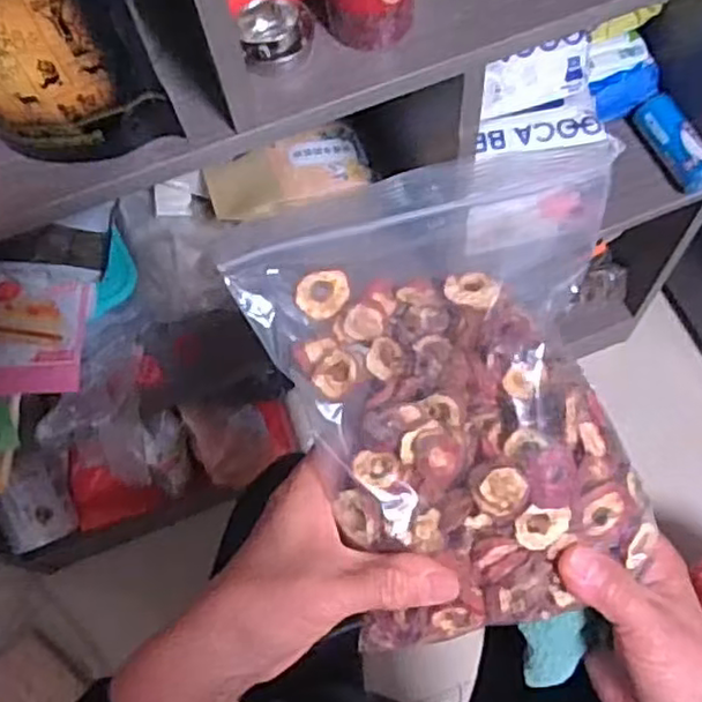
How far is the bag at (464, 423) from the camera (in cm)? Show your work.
Edge pixels: (432, 164), (522, 625)
Actual span ~ 20.9 cm
Span in the image = sqrt((522 - 432)**2 + (625 - 164)**2) = 470 px
Focal length ~ 760 px
Depth = focal length * actual span / span in the image = 760 * 20.9 / 470 = 33.8 cm
